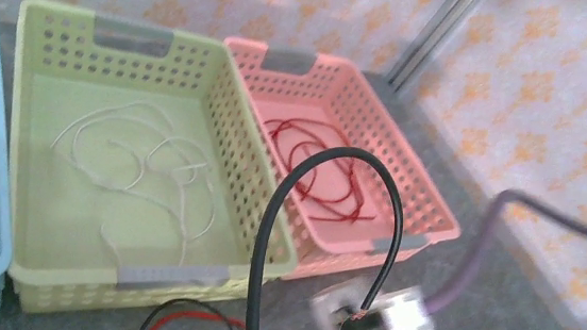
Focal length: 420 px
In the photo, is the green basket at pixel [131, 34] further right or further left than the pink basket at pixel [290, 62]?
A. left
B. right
A
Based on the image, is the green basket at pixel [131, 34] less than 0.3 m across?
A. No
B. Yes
B
